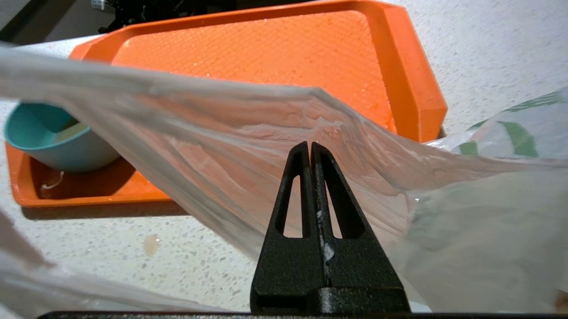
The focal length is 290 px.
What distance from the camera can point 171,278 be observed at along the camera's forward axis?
0.219 meters

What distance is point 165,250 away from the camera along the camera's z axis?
0.765ft

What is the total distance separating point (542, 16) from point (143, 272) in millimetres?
522

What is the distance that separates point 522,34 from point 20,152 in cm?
56.9

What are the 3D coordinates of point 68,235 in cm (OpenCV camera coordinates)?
(-19.4, 6.5, 25.4)

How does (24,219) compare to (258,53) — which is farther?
(258,53)

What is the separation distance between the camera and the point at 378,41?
345 millimetres

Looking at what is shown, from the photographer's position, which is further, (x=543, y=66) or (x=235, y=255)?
(x=543, y=66)

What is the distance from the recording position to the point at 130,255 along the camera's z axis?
0.770 ft

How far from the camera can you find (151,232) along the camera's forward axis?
0.799 feet

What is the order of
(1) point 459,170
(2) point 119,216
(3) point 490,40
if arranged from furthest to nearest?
(3) point 490,40 → (2) point 119,216 → (1) point 459,170

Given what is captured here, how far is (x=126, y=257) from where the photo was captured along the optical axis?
234mm

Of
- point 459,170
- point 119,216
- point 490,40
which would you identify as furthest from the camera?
point 490,40

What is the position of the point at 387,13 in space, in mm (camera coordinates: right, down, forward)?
(124, -181, 342)

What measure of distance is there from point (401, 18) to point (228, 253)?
0.322 metres

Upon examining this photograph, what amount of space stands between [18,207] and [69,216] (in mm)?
65

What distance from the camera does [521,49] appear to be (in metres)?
0.322

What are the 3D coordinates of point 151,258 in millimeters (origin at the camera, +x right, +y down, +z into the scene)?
(-107, 78, 230)

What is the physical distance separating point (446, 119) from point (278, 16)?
0.273m

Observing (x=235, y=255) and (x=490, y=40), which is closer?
(x=235, y=255)

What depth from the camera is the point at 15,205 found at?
0.283 meters

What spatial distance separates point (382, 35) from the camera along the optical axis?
0.338 m

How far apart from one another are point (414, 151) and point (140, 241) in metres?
0.226
